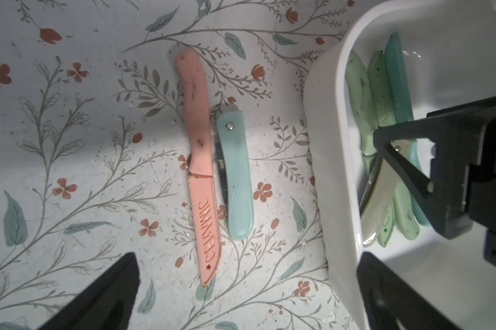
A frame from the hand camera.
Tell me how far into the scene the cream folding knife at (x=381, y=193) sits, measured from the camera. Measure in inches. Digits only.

8.1

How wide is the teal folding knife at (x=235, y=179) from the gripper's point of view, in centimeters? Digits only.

2.0

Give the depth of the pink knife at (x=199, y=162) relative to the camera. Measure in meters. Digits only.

0.167

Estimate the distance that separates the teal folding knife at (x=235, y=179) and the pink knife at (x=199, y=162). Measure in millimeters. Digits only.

30

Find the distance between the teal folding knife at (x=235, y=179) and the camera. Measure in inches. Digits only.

6.8

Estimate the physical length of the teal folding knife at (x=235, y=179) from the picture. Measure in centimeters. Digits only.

9.8

